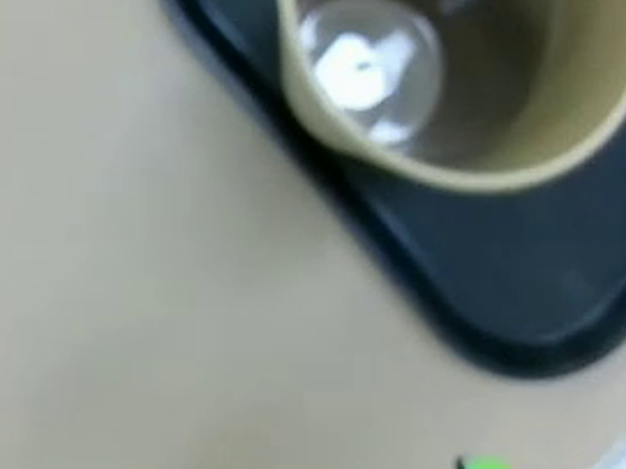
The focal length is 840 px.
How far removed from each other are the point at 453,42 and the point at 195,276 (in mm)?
138

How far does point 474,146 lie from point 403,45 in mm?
49

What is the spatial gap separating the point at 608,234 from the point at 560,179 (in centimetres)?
3.3

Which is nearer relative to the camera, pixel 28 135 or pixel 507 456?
pixel 28 135

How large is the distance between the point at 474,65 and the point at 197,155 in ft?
0.377

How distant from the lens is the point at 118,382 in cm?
33.6

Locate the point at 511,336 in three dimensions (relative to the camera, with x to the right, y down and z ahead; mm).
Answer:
(84, 42, 346)

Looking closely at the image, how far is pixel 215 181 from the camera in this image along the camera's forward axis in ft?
1.086

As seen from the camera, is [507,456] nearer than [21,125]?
No

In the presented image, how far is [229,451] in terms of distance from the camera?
0.343 meters

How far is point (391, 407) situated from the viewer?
0.347 m

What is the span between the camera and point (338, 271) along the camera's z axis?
33.9cm

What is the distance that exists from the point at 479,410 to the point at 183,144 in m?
0.166

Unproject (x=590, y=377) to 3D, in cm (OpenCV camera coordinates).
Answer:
(12.2, 6.2, 35.4)

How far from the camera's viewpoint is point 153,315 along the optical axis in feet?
1.097

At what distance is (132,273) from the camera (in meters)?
0.332

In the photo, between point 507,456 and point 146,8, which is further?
point 507,456

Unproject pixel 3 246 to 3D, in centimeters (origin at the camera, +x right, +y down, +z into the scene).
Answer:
(-12.4, 0.6, 32.6)

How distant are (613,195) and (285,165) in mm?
140

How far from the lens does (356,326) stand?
34.2 centimetres

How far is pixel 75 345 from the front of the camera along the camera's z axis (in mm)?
333
